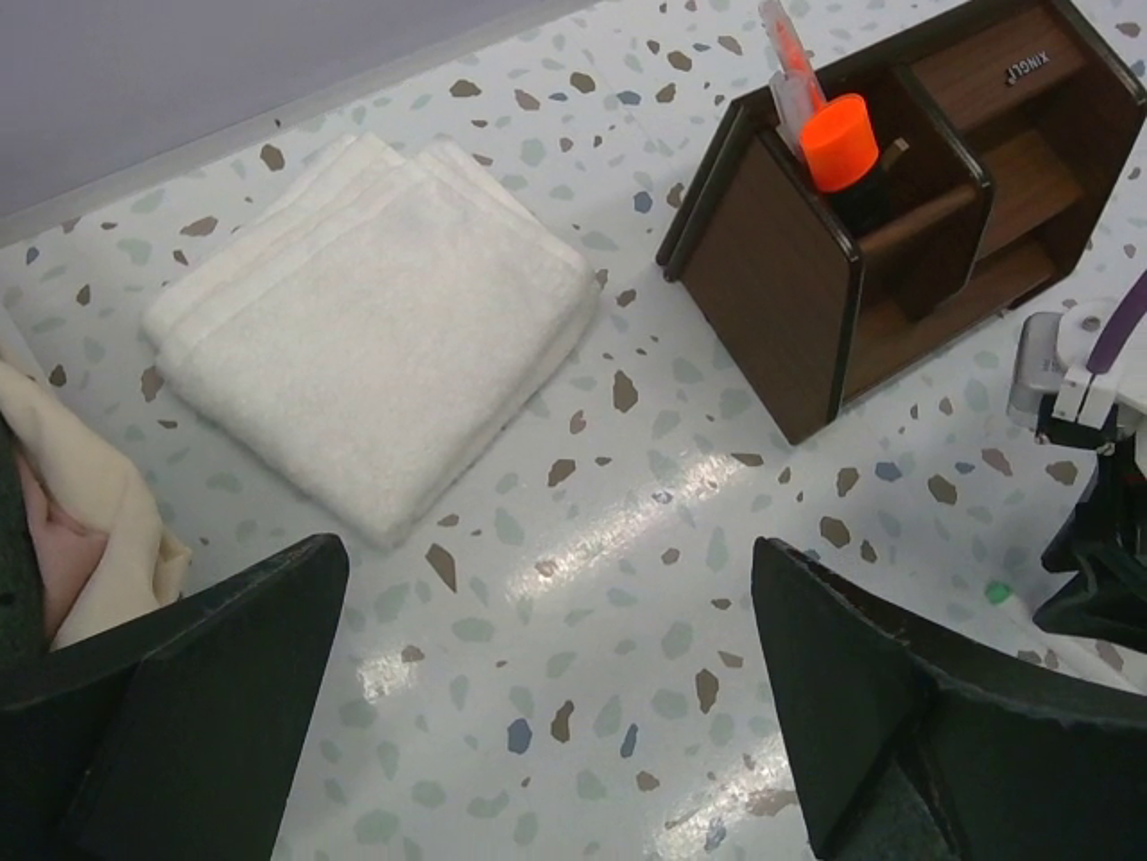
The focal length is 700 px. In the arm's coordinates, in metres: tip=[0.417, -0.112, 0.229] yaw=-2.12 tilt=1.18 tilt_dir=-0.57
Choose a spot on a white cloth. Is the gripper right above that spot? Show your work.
White cloth: pixel (384, 321)
Going straight down, the gripper lands at: (539, 626)
Gap right in the image: about -0.084 m
Gap up in the image: about 0.150 m
Image right, in the arm's axes = (cos(yaw), sin(yaw)) = (cos(-2.12), sin(-2.12)) = (-0.522, -0.853)
Image up, in the arm's axes = (-sin(yaw), cos(yaw)) = (0.853, -0.522)
Move = gap right * image right + gap up * image up = -0.084 * (-0.522, -0.853) + 0.150 * (0.853, -0.522) = (0.172, -0.007) m
Target = tip + move = (0.417, -0.112) + (0.172, -0.007) = (0.589, -0.119) m
Length of the move = sqrt(0.172^2 + (-0.007)^2) = 0.172 m
Lined up (within 0.02 m)? 0.172 >= 0.02, so no
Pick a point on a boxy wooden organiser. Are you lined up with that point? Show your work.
Boxy wooden organiser: pixel (821, 313)
Going straight down, the gripper lands at: (539, 626)
Gap right in the image: about 0.122 m
Gap up in the image: about 0.128 m
Image right, in the arm's axes = (cos(yaw), sin(yaw)) = (cos(-2.12), sin(-2.12)) = (-0.522, -0.853)
Image up, in the arm's axes = (-sin(yaw), cos(yaw)) = (0.853, -0.522)
Move = gap right * image right + gap up * image up = 0.122 * (-0.522, -0.853) + 0.128 * (0.853, -0.522) = (0.045, -0.171) m
Target = tip + move = (0.417, -0.112) + (0.045, -0.171) = (0.462, -0.283) m
Length of the move = sqrt(0.045^2 + (-0.171)^2) = 0.177 m
Lined up (within 0.02 m)? 0.177 >= 0.02, so no
